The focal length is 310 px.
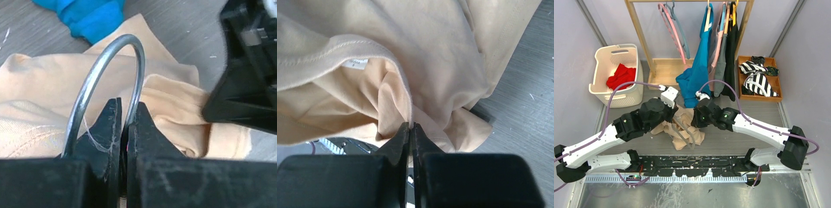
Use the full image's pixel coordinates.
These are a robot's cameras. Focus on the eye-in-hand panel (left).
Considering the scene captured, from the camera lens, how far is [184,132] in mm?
283

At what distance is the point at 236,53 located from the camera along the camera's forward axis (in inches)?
7.67

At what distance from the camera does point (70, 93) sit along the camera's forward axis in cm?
33.5

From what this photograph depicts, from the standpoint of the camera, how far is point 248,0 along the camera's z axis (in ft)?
0.568

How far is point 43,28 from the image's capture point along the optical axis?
1.435ft

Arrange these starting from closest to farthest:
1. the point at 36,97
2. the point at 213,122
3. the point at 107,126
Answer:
the point at 107,126, the point at 213,122, the point at 36,97

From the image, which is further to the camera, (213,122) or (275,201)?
(213,122)

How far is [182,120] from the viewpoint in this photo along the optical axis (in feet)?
0.922

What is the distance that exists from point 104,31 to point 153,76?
15.8cm

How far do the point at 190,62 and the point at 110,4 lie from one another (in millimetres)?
136

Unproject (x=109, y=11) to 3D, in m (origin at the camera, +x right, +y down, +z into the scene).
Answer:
(-0.037, -0.120, 0.395)

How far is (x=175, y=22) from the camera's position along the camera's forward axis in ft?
1.452

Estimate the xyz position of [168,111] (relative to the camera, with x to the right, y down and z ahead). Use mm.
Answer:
(27, 6, 281)

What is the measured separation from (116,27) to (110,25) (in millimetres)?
12

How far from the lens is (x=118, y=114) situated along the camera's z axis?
0.125 meters

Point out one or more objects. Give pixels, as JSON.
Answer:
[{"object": "t-shirt", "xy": [24, 107]}, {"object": "hanger", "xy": [100, 67]}]

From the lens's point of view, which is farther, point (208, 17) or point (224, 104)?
point (208, 17)
